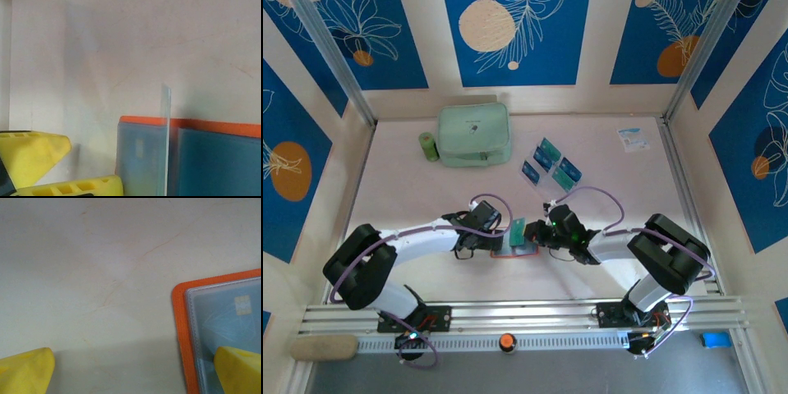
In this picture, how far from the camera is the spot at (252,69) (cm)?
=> 10.9 cm
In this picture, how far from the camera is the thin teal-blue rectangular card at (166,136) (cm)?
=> 13.9 cm
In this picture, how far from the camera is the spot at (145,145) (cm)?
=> 15.7 cm
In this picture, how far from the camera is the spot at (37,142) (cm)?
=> 24.5 cm
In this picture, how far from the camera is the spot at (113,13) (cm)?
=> 21.7 cm
